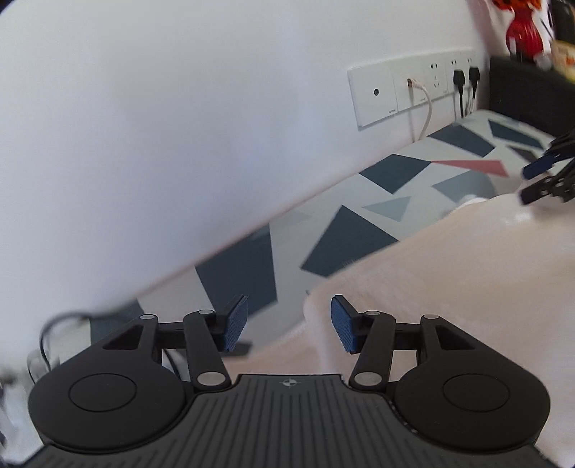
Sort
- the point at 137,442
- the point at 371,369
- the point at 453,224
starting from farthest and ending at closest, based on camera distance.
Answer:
the point at 453,224, the point at 371,369, the point at 137,442

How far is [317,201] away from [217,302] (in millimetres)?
190

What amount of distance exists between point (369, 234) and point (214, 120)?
0.221 metres

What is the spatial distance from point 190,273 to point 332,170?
24.9cm

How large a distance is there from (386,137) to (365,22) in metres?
0.195

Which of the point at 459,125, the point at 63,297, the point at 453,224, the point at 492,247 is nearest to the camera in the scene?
the point at 492,247

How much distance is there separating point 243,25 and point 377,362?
1.079 ft

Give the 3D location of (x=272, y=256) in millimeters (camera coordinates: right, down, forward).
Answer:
(-19, 22, 315)

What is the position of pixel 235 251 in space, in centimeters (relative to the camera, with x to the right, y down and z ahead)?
(-6.9, 1.9, 34.0)

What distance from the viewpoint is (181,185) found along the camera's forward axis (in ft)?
0.969

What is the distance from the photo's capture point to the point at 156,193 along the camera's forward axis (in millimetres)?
285

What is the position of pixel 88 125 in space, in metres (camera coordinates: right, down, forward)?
(-0.214, -0.118, 0.207)

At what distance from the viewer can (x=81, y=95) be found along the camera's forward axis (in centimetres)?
18.7

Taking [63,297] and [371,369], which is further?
[63,297]

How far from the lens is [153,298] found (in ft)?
1.027

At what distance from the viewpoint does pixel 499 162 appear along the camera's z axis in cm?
32.6

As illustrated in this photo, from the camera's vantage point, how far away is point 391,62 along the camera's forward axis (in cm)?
33.5

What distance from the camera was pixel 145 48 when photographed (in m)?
0.197

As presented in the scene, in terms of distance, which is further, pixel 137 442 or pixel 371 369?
pixel 371 369

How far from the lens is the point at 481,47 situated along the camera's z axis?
409 mm

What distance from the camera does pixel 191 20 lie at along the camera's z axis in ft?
0.663

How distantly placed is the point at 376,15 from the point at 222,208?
0.373m

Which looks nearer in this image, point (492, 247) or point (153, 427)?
point (153, 427)
